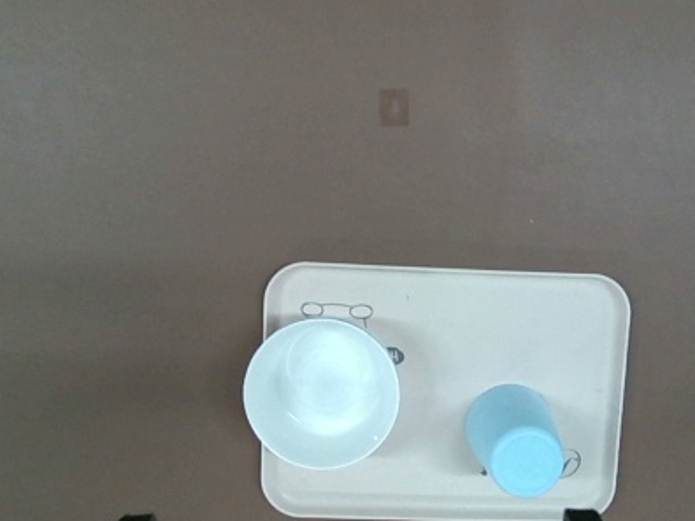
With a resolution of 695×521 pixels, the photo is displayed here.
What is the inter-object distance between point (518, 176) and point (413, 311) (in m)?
0.14

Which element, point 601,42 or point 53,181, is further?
point 53,181

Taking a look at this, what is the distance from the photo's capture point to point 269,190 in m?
0.57

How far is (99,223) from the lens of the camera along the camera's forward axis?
57.6 cm

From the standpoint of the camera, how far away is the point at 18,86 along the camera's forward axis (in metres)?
0.57

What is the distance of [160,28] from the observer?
1.825 ft

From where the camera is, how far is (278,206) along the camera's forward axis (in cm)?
56.7

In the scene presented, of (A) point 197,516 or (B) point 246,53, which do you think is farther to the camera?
(A) point 197,516

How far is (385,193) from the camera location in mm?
561

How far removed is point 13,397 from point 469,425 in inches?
15.16

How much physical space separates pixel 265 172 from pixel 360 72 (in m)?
0.11

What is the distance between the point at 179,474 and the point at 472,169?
0.36 meters

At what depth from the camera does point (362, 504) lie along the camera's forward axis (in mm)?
588

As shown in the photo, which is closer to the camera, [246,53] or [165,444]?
[246,53]

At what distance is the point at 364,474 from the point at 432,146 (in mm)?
285

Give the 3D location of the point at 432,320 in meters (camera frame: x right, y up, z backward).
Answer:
(0.072, -0.050, -0.569)

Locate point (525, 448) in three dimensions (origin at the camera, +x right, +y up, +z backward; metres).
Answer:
(0.131, -0.139, -0.490)

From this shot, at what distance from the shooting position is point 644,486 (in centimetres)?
57.7

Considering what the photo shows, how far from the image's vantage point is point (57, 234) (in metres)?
0.58

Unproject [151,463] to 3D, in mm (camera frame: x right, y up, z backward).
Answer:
(-167, -175, -596)

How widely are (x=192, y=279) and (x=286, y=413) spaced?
5.33 inches
